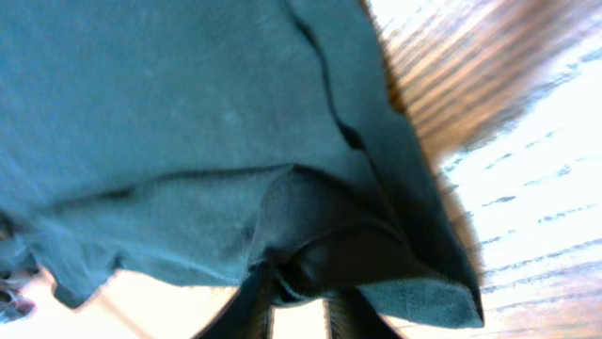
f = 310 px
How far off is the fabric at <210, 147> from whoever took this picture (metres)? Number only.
0.117
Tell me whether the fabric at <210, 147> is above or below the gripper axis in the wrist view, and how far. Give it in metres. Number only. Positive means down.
-0.030
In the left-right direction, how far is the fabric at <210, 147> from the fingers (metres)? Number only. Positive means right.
-0.034
